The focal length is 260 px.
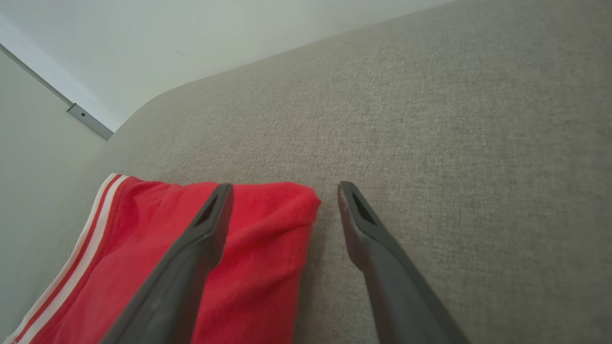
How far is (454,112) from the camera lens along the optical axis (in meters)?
0.136

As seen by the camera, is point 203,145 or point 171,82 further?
point 171,82

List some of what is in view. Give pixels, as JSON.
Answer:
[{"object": "red cloth", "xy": [252, 270]}]

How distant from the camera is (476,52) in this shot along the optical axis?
0.508 ft

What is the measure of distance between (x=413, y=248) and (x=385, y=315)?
46 mm

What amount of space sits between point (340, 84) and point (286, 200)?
4.13 inches

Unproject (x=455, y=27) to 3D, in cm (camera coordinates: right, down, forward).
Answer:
(10.2, -9.9, 17.8)

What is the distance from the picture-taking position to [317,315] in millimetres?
109

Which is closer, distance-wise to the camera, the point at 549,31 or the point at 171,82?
the point at 549,31

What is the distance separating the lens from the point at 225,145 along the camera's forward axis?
20.8 cm

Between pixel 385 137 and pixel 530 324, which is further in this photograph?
pixel 385 137

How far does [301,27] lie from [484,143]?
361 millimetres

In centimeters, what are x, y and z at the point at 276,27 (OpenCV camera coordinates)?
(-4.7, -23.2, 41.0)

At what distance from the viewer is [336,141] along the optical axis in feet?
0.520

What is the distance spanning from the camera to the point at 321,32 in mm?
396

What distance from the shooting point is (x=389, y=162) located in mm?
134

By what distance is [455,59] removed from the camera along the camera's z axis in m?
0.158

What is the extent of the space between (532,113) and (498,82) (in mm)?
27
